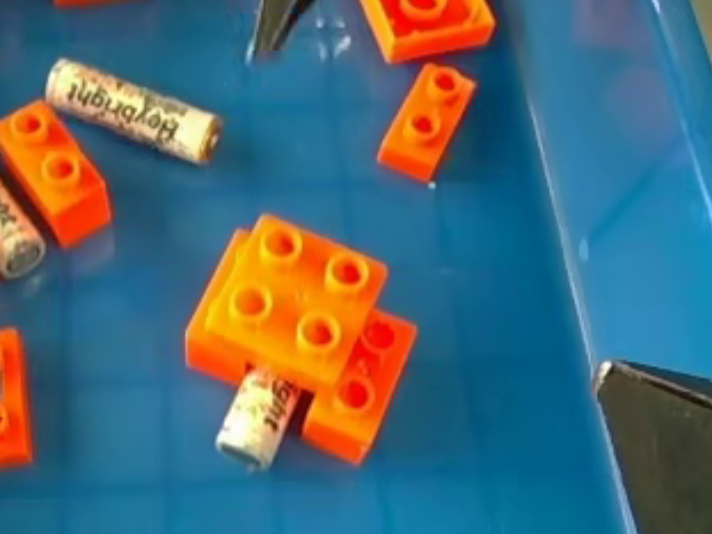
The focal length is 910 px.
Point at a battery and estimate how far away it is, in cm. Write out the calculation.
Position in the image: (145, 115)
Opposite edges: (48, 77), (213, 143)
Apparent size = √((213 - 48)² + (143 - 77)²) = 178 px
Actual size ≈ 4.7 cm
Depth = focal length · actual size / apparent size = 910 · 4.7 / 178 = 24.0 cm
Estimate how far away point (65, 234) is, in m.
0.222
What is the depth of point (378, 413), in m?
0.194
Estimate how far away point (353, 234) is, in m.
0.232
